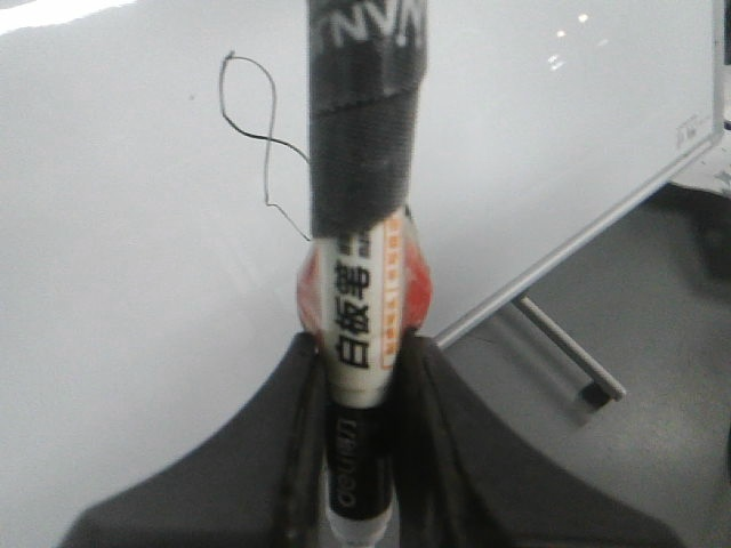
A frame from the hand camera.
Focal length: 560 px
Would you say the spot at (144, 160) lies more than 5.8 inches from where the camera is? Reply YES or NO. YES
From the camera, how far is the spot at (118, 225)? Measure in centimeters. 32.9
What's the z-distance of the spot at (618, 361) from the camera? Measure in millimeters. 1294
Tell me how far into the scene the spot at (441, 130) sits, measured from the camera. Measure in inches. 17.6
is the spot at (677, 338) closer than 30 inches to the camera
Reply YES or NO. NO
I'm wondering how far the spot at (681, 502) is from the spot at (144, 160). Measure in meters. 1.230
